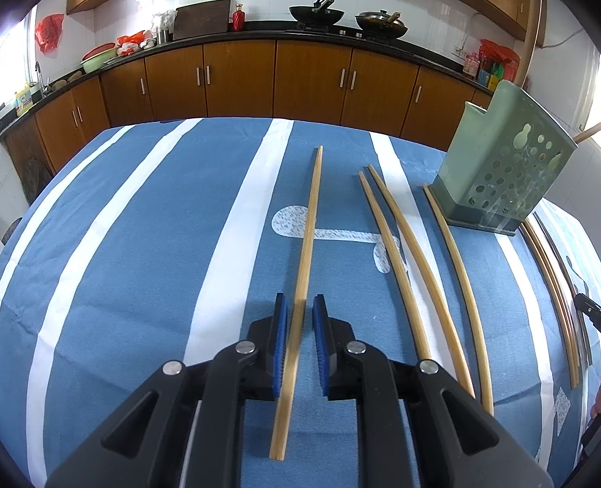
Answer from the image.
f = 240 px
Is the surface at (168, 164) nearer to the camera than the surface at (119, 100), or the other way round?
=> surface at (168, 164)
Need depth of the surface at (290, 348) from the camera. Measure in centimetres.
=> 11.4
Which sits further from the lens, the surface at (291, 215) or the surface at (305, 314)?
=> surface at (291, 215)
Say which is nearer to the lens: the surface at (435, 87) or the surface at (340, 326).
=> surface at (340, 326)
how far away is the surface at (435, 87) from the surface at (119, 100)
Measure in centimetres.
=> 191.0
